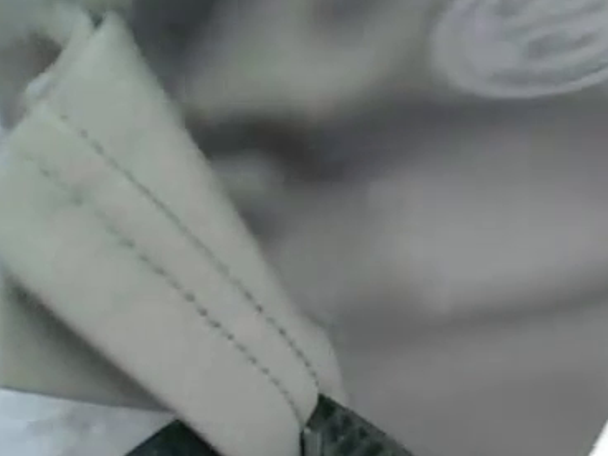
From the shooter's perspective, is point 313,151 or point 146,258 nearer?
point 146,258

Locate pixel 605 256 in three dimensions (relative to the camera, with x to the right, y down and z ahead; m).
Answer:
(0.061, 0.006, 0.148)

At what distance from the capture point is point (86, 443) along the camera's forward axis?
0.538 feet

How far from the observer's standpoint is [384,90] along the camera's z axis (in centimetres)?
13.7

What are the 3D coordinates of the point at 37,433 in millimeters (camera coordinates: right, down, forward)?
(-58, 45, 163)

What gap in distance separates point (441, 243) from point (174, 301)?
0.194 feet

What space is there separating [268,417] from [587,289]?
0.073 m

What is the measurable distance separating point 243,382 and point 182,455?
0.014 meters

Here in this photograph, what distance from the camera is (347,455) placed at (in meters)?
0.110

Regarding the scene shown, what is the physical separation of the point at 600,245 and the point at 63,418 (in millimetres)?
119

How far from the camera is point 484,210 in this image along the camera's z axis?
0.479 ft

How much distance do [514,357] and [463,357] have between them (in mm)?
11

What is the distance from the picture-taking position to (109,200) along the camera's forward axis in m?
0.108

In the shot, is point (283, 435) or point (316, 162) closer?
point (283, 435)

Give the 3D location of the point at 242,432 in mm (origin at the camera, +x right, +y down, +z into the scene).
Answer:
(-10, 32, 114)

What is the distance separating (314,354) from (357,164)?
3.7 centimetres

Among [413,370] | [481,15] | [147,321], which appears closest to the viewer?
[147,321]

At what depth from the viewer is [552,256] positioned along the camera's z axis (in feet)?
0.484

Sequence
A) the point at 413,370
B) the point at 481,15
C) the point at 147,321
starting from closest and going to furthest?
1. the point at 147,321
2. the point at 481,15
3. the point at 413,370

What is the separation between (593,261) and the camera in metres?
0.148

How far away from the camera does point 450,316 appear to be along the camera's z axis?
0.151 metres

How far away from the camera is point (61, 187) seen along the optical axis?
10.5 cm
